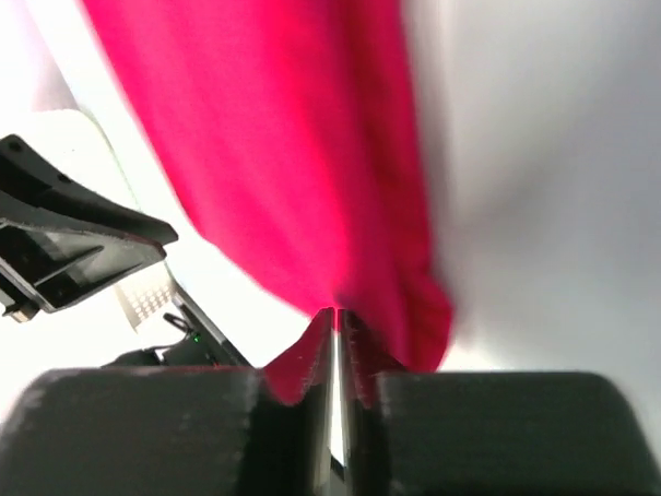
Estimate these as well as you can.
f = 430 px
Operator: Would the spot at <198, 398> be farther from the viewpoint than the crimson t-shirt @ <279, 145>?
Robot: no
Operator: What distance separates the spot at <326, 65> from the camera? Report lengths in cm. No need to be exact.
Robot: 11 cm
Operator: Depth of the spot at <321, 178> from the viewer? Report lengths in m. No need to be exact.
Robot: 0.12 m
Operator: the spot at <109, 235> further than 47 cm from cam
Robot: no
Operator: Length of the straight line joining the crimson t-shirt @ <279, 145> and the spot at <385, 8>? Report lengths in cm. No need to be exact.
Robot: 5 cm
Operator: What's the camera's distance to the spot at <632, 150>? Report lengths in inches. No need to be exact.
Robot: 3 in
